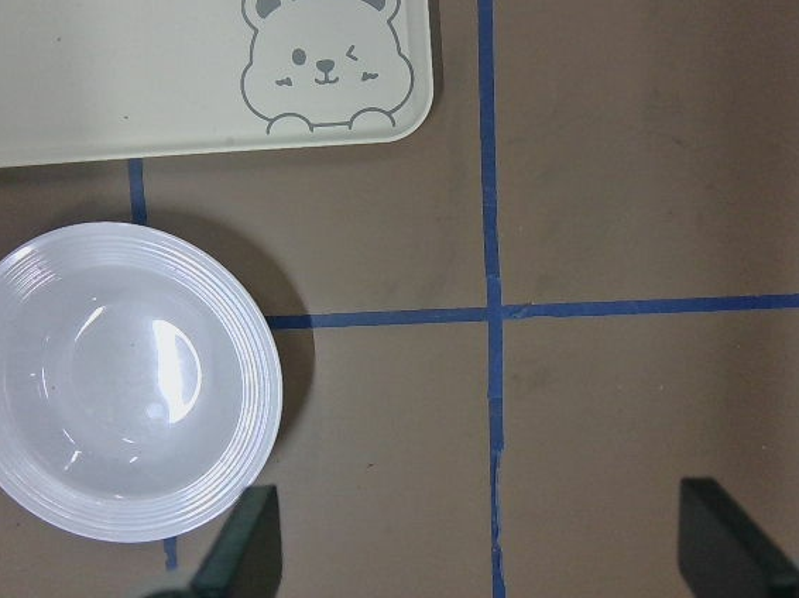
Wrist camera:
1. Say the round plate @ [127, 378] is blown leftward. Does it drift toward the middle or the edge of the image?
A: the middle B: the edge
B
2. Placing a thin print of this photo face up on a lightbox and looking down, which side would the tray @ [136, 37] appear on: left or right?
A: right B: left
B
